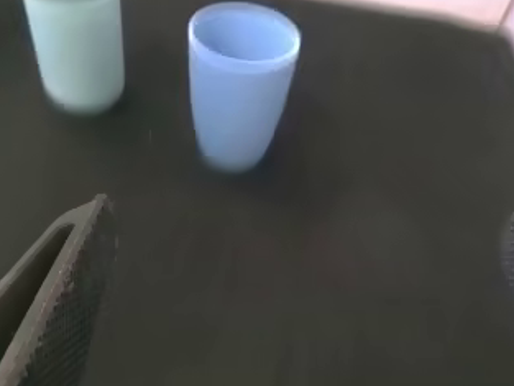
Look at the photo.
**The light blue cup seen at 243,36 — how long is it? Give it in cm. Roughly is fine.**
12 cm

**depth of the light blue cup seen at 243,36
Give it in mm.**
403 mm

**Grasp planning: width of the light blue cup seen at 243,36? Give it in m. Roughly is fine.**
0.07 m

